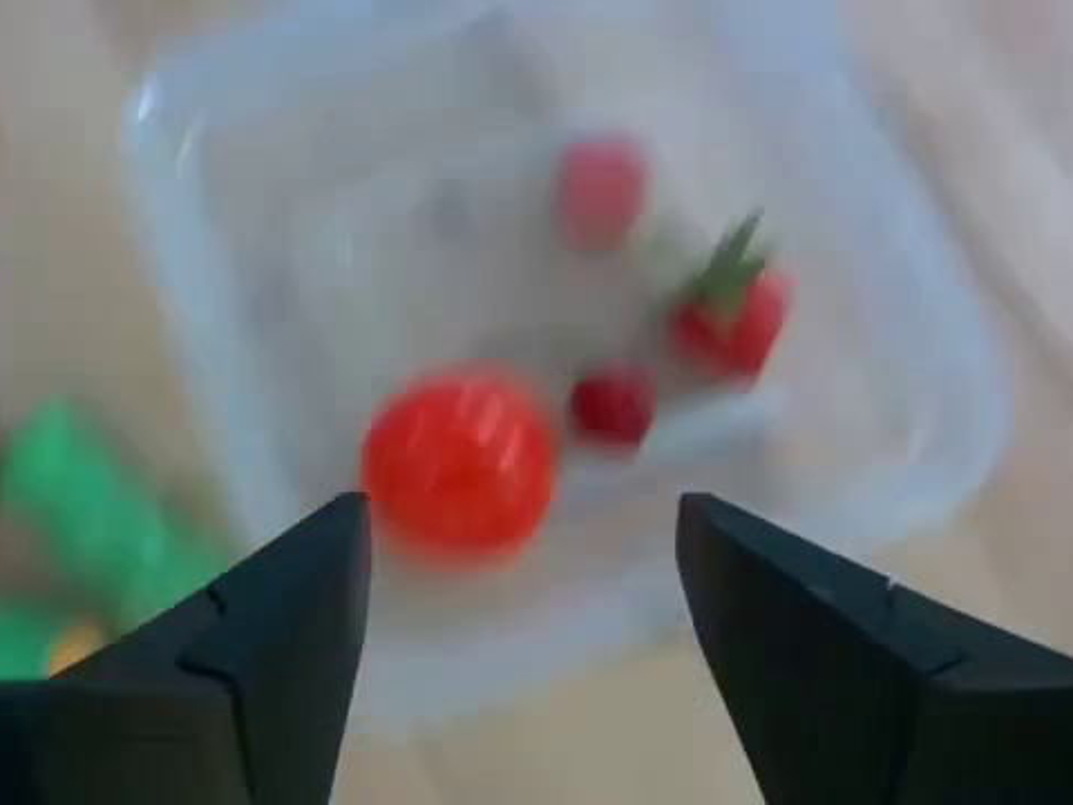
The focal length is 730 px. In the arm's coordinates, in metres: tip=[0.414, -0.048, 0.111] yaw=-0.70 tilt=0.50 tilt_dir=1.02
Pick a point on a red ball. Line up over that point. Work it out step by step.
Red ball: at (461, 466)
Going straight down, the gripper lands at: (542, 518)
Offset right in the picture ≈ -0.021 m
Offset up in the picture ≈ 0.014 m
Picture right, in the arm's axes = (cos(yaw), sin(yaw)) = (cos(-0.70), sin(-0.70)) = (0.765, -0.644)
Picture up, in the arm's axes = (-sin(yaw), cos(yaw)) = (0.644, 0.765)
Move = offset right * picture right + offset up * picture up = -0.021 * (0.765, -0.644) + 0.014 * (0.644, 0.765) = (-0.007, 0.024) m
New position = tip + move = (0.414, -0.048) + (-0.007, 0.024) = (0.407, -0.024) m
Length of the move = sqrt((-0.007)^2 + 0.024^2) = 0.025 m
Lined up to begin with (within 0.02 m)? 0.025 >= 0.02, so no
